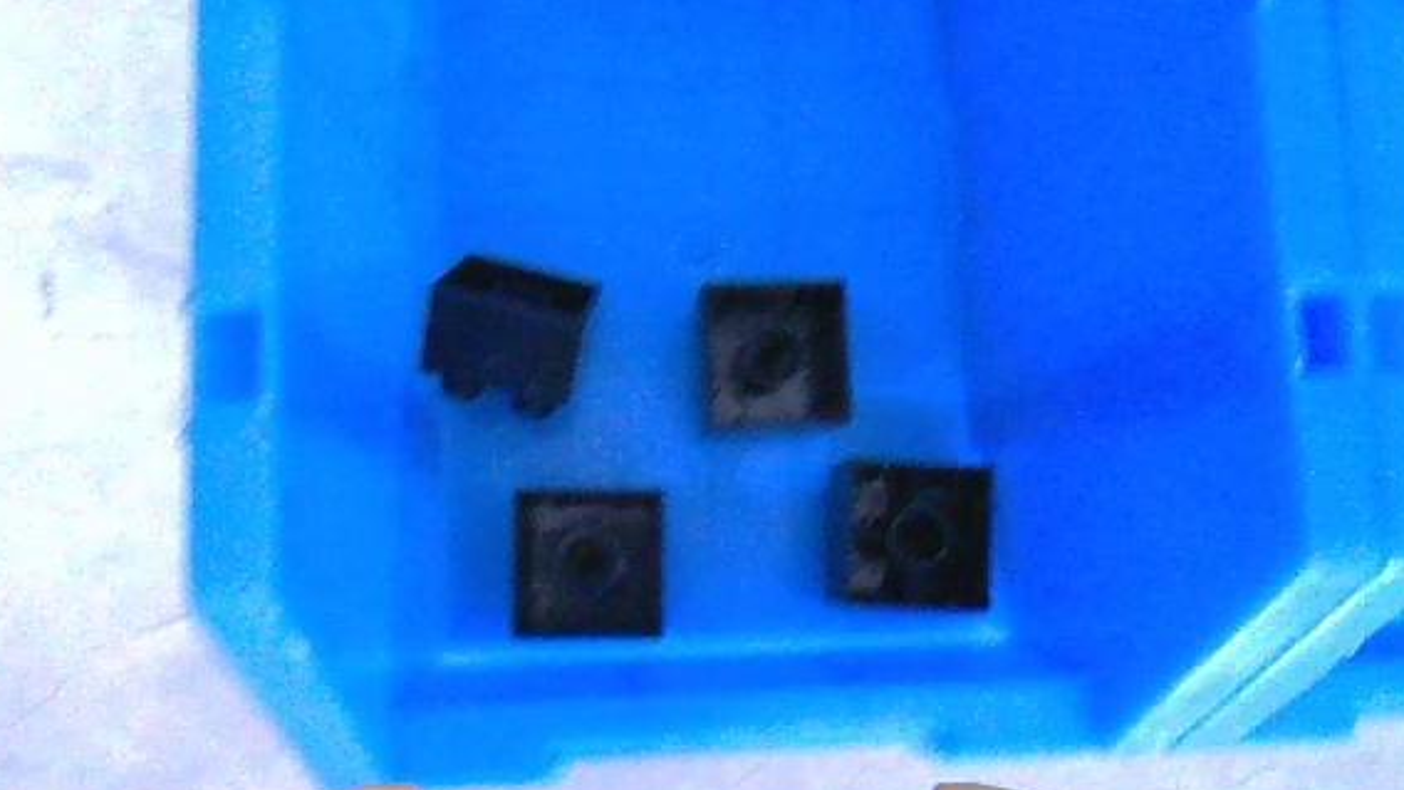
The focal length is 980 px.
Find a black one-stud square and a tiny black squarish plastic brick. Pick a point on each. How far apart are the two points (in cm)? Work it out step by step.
Black one-stud square: at (590, 548), depth ≈ 20.5 cm
Tiny black squarish plastic brick: at (508, 325), depth ≈ 19.7 cm
Difference across the image ≈ 4.8 cm
Depth difference = 20.5 - 19.7 = 0.8 cm
Straight-line distance = sqrt(difference across the image^2 + depth difference^2) = sqrt(4.8^2 + 0.8^2) = 4.9 cm
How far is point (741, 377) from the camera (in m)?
0.217
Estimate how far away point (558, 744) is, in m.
0.172
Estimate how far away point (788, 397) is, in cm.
21.7
